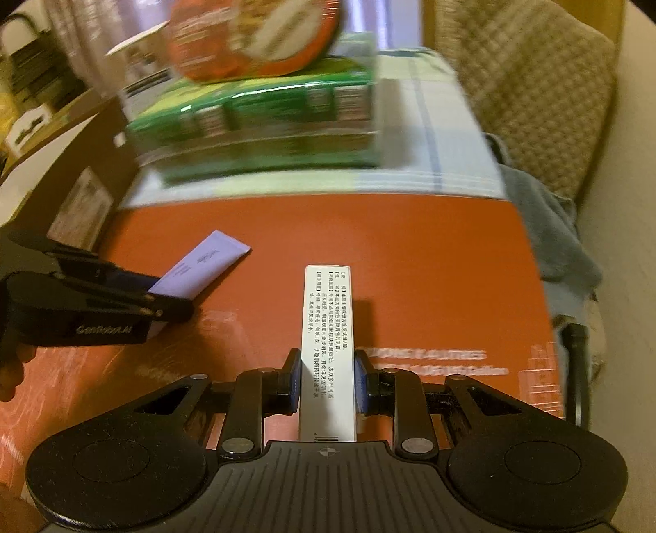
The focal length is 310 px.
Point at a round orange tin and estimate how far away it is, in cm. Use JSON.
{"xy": [254, 37], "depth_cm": 21.3}
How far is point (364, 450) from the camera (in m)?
0.06
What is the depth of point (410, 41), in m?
0.48
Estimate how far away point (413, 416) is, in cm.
7.0
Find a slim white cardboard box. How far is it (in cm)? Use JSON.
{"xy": [326, 349], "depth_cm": 13.2}
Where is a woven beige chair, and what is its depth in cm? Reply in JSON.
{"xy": [529, 90], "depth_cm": 42.8}
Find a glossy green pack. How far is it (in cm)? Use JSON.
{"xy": [262, 122], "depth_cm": 25.2}
